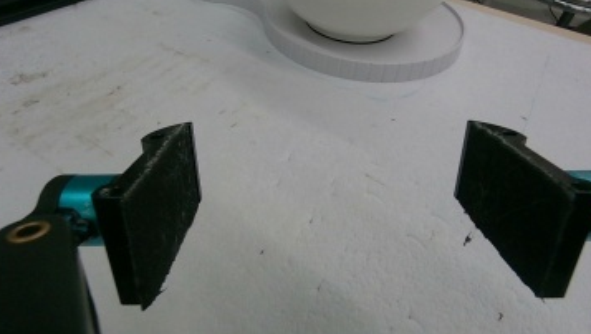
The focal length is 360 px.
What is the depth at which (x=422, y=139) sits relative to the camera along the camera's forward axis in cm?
21.2

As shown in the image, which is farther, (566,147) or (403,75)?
(403,75)

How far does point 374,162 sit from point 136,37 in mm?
215

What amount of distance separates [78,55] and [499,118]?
0.296 m

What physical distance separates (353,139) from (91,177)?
149mm

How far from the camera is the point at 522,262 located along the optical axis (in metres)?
0.085

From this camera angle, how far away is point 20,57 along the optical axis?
0.257m

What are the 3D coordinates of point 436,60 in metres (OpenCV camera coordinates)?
(0.102, -0.077, 0.257)

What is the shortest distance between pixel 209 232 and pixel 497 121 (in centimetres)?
19.0

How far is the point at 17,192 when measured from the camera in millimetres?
174

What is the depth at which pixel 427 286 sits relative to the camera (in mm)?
148

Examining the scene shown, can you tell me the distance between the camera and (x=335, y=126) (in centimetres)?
21.8

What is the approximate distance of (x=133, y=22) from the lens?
0.300 m

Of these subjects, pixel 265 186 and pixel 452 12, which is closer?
pixel 265 186

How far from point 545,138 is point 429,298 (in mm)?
143

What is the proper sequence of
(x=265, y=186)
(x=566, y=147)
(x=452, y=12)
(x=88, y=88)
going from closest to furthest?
(x=265, y=186) < (x=566, y=147) < (x=88, y=88) < (x=452, y=12)

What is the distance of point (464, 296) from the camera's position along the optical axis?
146mm

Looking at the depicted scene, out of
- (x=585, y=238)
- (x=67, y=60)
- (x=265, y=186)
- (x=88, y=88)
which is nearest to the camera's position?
(x=585, y=238)

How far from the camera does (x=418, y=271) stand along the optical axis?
0.501 feet

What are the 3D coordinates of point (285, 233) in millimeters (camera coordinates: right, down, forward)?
(-4, 30, 164)

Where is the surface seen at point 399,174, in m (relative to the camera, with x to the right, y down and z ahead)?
(0.056, 0.004, 0.192)

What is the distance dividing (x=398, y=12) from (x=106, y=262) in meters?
0.213

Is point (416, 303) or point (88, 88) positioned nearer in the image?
point (416, 303)
